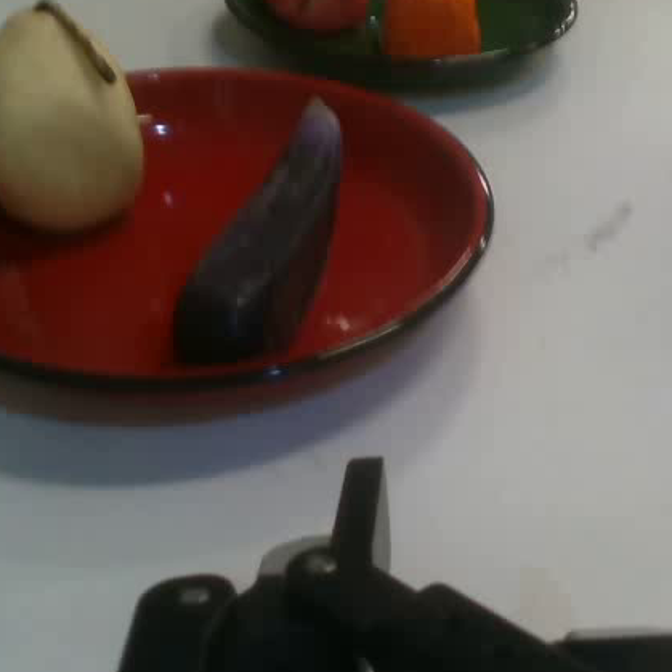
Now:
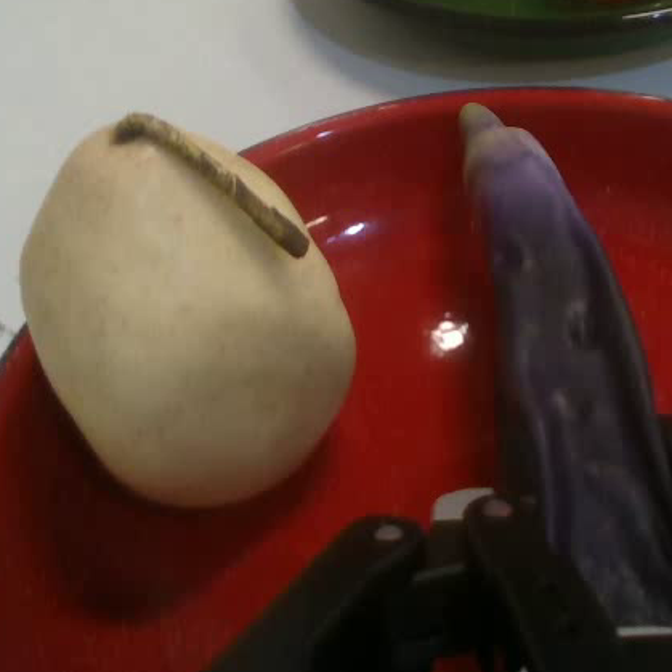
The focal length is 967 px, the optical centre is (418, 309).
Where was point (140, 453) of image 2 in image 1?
[7, 166]
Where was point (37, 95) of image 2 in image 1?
hidden
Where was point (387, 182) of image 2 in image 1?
[211, 112]
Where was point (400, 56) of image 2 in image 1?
[265, 68]
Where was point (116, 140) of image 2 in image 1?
[35, 9]
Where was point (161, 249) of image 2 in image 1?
[41, 62]
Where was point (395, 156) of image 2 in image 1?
[219, 98]
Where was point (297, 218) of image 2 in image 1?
[120, 74]
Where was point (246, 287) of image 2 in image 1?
[79, 92]
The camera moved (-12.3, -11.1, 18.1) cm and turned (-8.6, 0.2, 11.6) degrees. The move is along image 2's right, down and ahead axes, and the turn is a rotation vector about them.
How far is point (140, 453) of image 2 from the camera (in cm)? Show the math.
In image 1: (7, 166)
Lens distortion: small
Corrected for the turn = (7, 166) rotated by (8.6, -0.2, -11.6) degrees = (-44, 104)
Parallax in y = 104 − 453 = -349 px
Pixels from centre = 104 − 309 = -205 px
Depth = (focal length × move down − pixels from centre × move ahead) / parallax = (967 × (-11.1) − (-205) × 18.1) / (-349) = (-10733.7 − (-3710.5)) / (-349) = -7023.2 / (-349) = 20.1 cm
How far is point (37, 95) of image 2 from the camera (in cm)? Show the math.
In image 1: hidden, so can't triangulate
Estimated depth ≈ 38.3 cm
